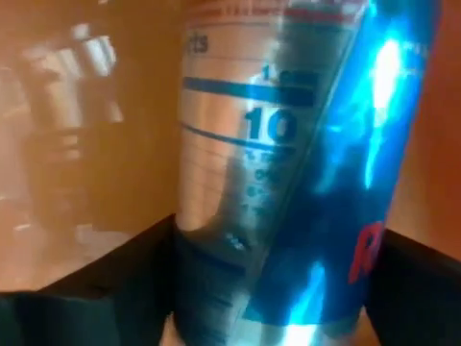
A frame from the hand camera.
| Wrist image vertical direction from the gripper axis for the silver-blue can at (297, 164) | up |
